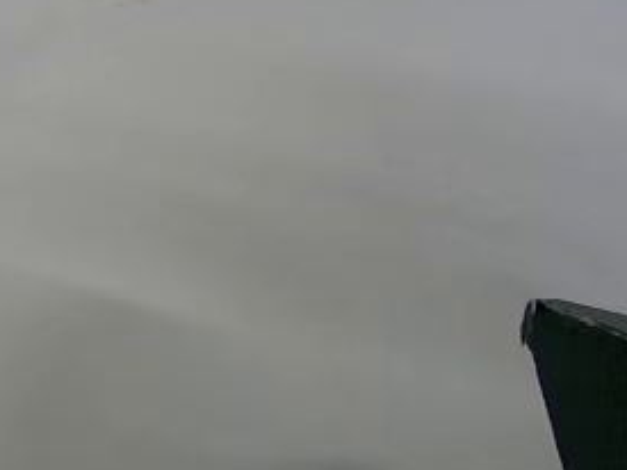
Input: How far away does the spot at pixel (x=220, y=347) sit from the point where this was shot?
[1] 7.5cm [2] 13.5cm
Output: 2
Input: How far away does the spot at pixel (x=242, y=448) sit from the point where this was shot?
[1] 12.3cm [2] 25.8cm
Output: 1
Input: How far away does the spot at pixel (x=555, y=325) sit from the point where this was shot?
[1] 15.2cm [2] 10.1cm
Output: 2
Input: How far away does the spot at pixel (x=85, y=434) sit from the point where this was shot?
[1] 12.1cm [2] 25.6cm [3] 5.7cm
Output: 1
